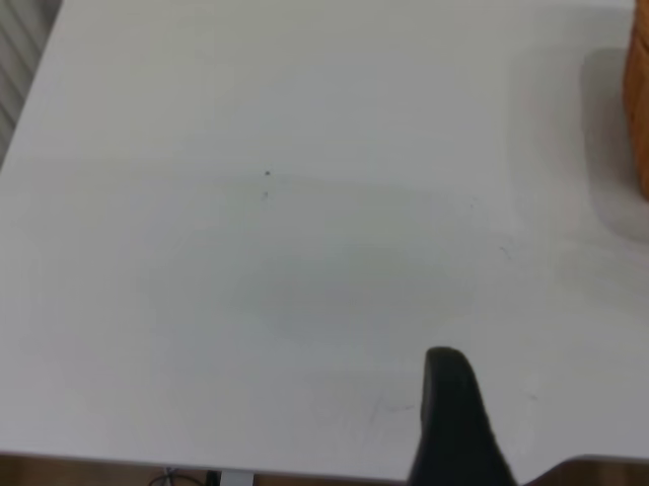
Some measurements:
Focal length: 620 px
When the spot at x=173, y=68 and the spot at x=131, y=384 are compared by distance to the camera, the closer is the spot at x=131, y=384.
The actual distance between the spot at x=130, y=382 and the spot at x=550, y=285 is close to 30.9 centimetres.
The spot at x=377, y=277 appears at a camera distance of 46.5 centimetres.
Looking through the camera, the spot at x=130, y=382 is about 42.5 centimetres away.
